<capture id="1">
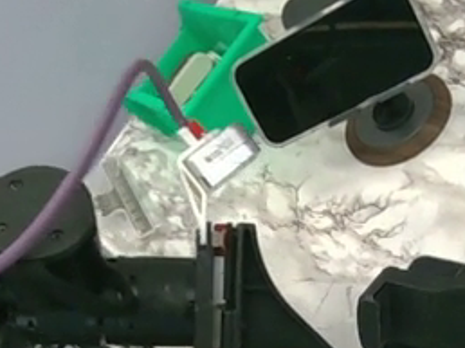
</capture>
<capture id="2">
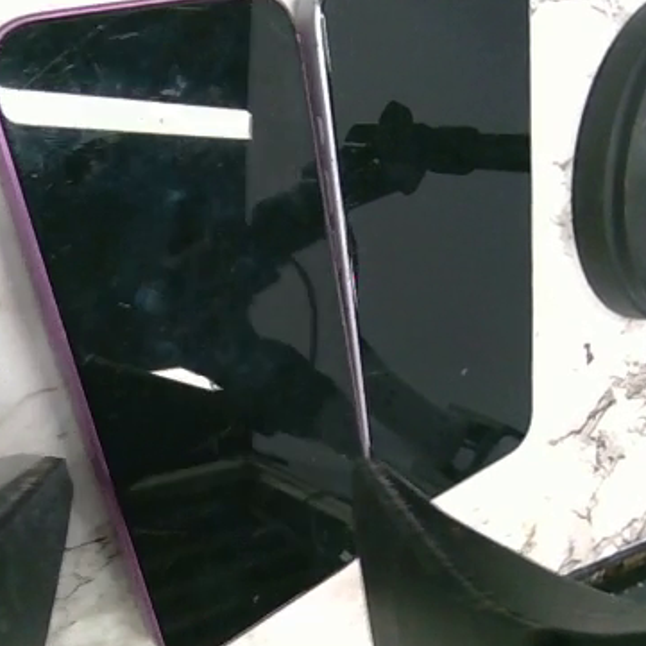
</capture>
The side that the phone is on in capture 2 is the left.
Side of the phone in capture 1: right.
